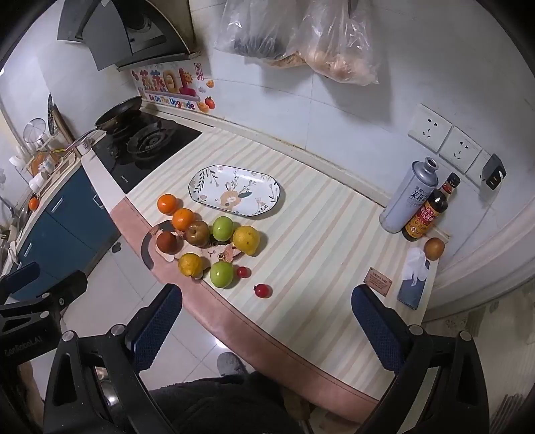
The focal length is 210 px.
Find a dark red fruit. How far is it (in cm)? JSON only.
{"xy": [166, 241], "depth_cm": 47.9}
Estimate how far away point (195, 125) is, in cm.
83.0
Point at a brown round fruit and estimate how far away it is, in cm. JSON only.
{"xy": [434, 248], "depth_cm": 44.2}
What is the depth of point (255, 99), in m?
0.588
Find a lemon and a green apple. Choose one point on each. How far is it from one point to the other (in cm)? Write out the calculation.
Lemon: pixel (246, 239), depth ≈ 46.5 cm
Green apple: pixel (222, 228), depth ≈ 49.1 cm
Difference across the image ≈ 6.5 cm
Depth difference = 49.1 − 46.5 = 2.6 cm
Straight-line distance = √(difference across the image² + depth difference²) = √(6.5² + 2.6²) = 7.0 cm
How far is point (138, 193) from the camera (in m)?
0.633
